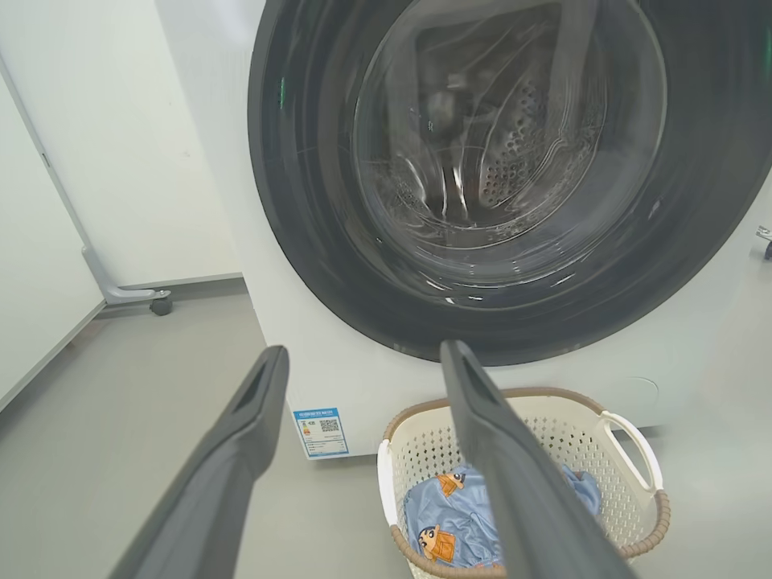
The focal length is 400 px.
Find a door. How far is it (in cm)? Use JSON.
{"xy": [309, 266], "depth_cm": 42.3}
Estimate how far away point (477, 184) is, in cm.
45.8
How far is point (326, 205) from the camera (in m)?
0.402
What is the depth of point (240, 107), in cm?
36.8
